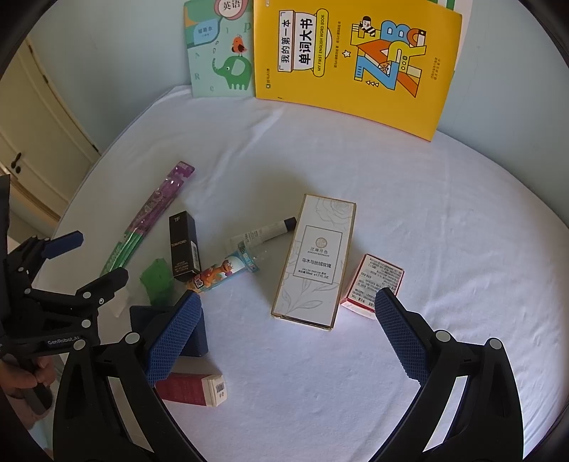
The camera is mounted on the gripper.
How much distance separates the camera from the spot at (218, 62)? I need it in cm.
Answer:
32.8 cm
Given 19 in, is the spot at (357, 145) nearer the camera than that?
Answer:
Yes
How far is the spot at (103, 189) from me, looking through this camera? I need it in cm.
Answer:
31.4 cm
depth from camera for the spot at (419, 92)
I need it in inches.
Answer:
9.1 in
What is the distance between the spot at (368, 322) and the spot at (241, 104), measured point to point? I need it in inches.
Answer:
16.1 in
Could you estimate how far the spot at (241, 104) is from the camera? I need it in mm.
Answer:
359 mm
